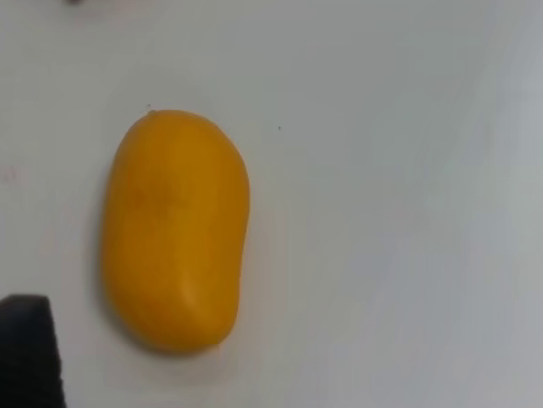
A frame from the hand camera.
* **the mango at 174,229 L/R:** Left
